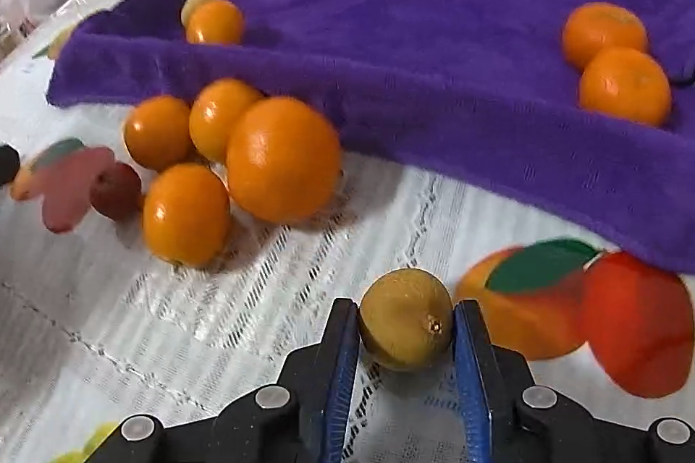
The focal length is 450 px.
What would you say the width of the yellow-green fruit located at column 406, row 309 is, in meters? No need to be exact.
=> 0.02
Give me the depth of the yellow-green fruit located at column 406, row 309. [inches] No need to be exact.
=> 4
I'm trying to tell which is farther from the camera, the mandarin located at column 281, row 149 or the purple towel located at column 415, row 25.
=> purple towel
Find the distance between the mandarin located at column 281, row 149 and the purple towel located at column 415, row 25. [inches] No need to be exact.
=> 5
